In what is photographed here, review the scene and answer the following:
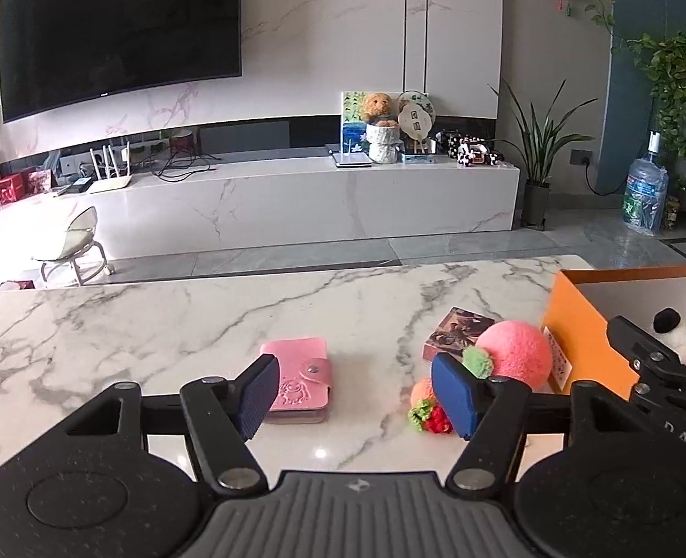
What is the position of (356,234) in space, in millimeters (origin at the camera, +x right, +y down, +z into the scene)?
(56, -182, 1648)

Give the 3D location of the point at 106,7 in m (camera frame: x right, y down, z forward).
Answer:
(-0.974, -1.082, 1.123)

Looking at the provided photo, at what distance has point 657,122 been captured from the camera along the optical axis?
1.766 metres

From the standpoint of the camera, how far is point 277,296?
54.6cm

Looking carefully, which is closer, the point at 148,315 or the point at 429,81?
the point at 148,315

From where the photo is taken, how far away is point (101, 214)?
142.4 centimetres

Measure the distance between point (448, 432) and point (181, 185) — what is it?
1403mm

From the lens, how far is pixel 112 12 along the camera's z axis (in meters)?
1.142

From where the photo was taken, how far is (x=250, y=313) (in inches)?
20.16

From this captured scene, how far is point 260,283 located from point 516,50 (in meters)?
1.792

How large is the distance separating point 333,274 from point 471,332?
23.8 centimetres

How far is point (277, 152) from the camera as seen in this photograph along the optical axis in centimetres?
170.8

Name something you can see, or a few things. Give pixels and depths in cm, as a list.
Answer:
- pink ball [514, 351]: 33.8 cm
- pink wallet [297, 381]: 37.5 cm
- marble bench [153, 316]: 49.9 cm
- orange container [587, 343]: 31.4 cm

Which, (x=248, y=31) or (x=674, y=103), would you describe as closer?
(x=248, y=31)

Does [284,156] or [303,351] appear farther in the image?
[284,156]

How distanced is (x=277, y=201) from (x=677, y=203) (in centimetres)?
227.7

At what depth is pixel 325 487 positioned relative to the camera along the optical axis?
0.195 feet

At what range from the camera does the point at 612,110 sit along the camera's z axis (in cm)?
177.9
